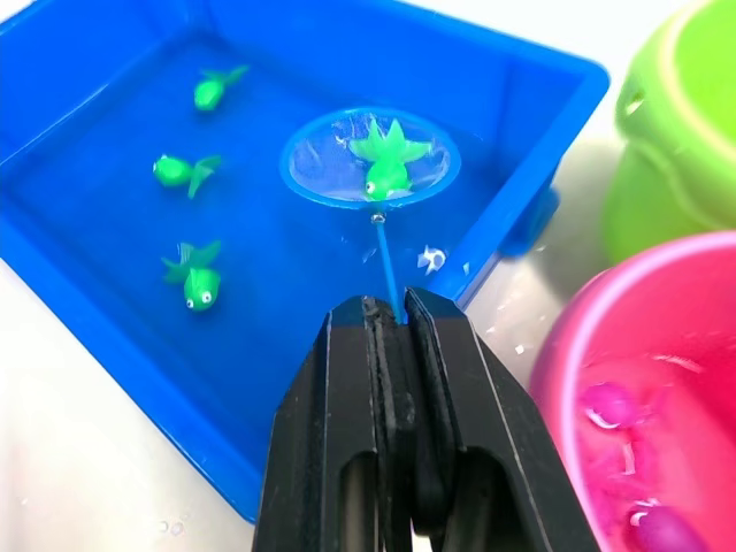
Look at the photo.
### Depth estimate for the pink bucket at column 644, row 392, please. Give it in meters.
Depth: 0.177 m.

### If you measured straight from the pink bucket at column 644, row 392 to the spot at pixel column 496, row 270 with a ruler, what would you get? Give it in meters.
Estimated: 0.083 m.

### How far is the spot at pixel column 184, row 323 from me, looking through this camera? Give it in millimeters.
Looks like 212 mm.

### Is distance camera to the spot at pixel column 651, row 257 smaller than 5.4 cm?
No

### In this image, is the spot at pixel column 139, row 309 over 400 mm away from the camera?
No

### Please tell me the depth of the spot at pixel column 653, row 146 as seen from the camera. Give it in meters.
0.149 m.

